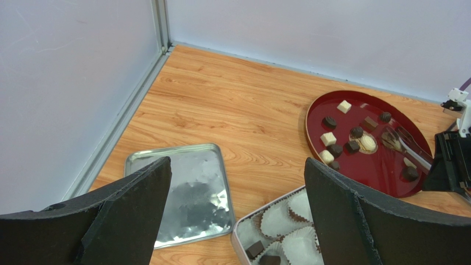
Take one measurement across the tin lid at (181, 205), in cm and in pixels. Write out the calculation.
True size ~ 18.8 cm
Opposite edges: (169, 147), (189, 242)
Size in pixels = sqrt((189 - 169)**2 + (242 - 147)**2) = 97 px
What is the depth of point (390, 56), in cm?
63.8
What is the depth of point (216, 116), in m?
0.562
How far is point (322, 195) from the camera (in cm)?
11.6
